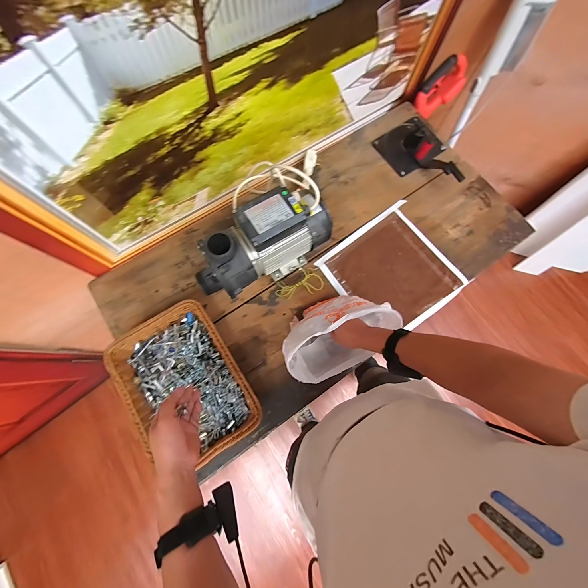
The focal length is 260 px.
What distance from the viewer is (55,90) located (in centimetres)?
37.3

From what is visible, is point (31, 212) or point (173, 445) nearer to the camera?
point (173, 445)

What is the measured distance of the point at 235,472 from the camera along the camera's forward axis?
1.297 metres

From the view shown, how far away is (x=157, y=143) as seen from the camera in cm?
52.0

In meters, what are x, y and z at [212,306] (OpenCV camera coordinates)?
(-0.221, 0.034, 0.713)

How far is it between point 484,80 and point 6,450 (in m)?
2.504

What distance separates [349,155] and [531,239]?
1.319 meters

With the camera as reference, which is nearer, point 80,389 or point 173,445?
point 173,445

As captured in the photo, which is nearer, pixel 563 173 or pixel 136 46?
pixel 136 46

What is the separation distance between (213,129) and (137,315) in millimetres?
498

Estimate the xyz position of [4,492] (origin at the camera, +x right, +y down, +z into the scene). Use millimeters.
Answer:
(-1428, 979, 1292)

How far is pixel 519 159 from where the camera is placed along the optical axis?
1201 mm

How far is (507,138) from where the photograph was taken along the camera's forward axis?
1148 mm

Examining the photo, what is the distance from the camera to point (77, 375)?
1.130 metres

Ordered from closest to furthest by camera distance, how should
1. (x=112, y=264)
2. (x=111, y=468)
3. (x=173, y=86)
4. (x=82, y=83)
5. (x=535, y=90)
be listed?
(x=82, y=83) < (x=173, y=86) < (x=112, y=264) < (x=535, y=90) < (x=111, y=468)

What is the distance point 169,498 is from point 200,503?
5.1 centimetres

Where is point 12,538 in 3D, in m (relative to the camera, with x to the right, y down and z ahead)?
(-1.369, 1.189, 1.276)

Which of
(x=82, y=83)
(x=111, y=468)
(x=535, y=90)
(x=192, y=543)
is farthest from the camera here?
(x=111, y=468)

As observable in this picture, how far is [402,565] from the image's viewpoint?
207 mm

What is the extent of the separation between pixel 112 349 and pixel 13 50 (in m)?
0.524

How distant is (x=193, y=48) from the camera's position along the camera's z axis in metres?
0.426

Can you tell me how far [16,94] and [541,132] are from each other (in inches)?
63.51

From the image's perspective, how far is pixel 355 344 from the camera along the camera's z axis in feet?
1.910
